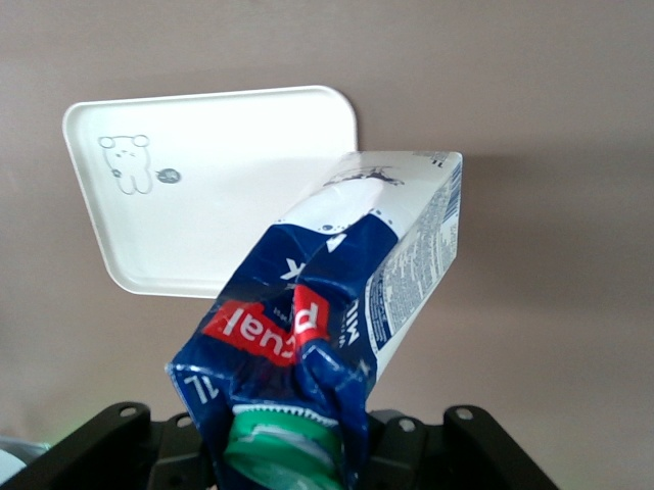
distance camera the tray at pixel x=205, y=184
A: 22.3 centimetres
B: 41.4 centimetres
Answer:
B: 41.4 centimetres
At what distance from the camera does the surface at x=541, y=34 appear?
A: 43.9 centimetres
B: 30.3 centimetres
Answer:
B: 30.3 centimetres
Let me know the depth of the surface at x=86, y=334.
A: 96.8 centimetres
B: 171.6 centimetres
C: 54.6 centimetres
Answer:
C: 54.6 centimetres
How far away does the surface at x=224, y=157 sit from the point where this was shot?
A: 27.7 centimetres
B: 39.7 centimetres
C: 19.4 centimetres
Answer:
B: 39.7 centimetres
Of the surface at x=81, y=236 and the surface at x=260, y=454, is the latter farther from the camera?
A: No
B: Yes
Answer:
A: No
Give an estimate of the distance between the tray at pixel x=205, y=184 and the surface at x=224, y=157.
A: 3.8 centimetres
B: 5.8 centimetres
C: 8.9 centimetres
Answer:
A: 3.8 centimetres
